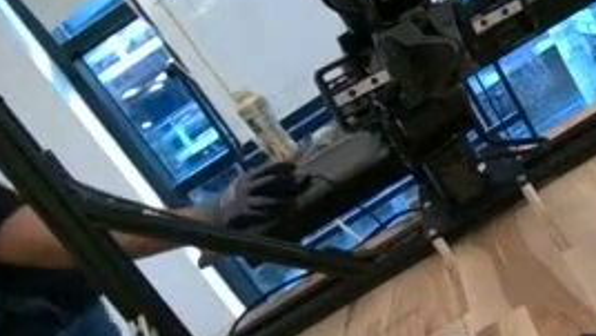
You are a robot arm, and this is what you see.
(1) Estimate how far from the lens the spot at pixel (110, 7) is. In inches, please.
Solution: Approximately 144.4 in.
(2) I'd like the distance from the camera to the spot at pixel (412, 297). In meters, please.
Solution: That's 0.682 m.
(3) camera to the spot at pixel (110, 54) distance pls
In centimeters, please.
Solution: I'd say 372.1 cm.
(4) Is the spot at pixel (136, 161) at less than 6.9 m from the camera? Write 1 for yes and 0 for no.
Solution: 1
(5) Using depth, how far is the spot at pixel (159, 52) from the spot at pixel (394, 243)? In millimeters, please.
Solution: Roughly 3022 mm.
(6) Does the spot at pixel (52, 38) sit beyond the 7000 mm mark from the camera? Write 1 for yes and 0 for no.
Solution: 0
